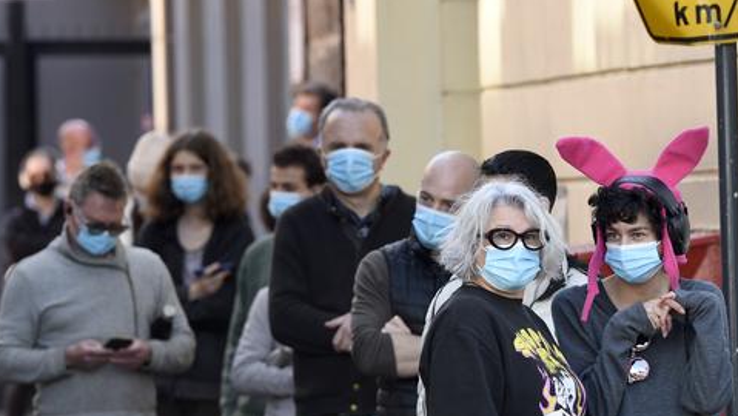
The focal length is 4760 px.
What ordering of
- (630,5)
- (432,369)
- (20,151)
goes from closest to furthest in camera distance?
(432,369) → (630,5) → (20,151)

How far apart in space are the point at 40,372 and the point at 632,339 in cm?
522

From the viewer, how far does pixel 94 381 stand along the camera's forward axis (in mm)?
17144

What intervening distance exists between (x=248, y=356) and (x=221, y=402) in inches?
57.0

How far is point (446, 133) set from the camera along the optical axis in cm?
2205

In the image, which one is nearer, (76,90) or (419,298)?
(419,298)

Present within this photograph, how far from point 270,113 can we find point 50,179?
527 cm

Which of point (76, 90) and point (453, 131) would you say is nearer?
point (453, 131)

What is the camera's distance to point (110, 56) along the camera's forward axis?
37756mm

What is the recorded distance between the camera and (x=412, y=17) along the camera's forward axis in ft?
73.1

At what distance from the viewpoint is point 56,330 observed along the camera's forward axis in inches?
676

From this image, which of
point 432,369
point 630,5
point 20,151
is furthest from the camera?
point 20,151

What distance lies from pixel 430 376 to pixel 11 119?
25.9 m

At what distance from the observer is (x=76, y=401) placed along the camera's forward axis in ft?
55.9

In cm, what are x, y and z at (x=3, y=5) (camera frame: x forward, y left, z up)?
(3793, 291, 162)

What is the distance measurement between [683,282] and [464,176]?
2350 mm

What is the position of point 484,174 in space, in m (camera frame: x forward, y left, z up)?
(13.49, -0.33, 0.09)

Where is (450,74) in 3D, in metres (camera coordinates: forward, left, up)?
(22.17, -0.38, 0.62)

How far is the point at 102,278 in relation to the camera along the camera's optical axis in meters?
17.4

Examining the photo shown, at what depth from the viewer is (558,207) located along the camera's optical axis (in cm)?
1966

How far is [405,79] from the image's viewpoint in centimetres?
2233

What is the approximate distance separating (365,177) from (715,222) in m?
1.76
